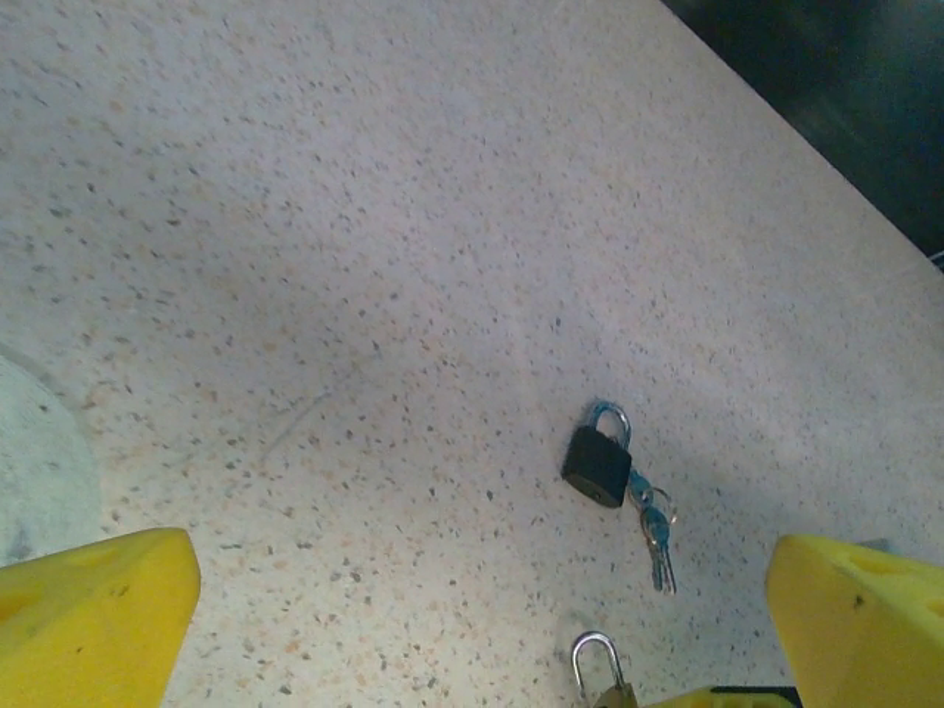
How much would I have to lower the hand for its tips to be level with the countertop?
Around 127mm
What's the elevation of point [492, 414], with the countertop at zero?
Around 0mm
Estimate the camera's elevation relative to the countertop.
Around 212mm
